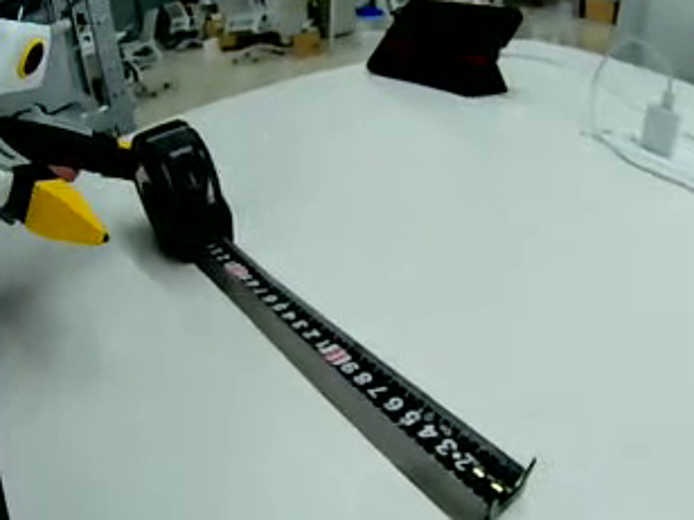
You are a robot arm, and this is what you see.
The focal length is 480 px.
Measured from the camera, the farther of point 632,309 and the case seen at 185,192 is the case seen at 185,192.
Looking at point 188,334 and point 431,156, what sits nearer the lens is point 188,334.
Along the camera's viewing axis, point 140,55 is 4582 mm out.
From point 350,397 to the case seen at 185,192 it is 179 mm.
The 3D distance between point 57,408 and point 632,309 comes to 307 mm.
The extra depth of point 341,278 over point 350,397 is 76 mm.
Point 57,408 appears at a camera distance of 202 mm.
The distance from point 431,156 to point 140,55 is 5288 mm.
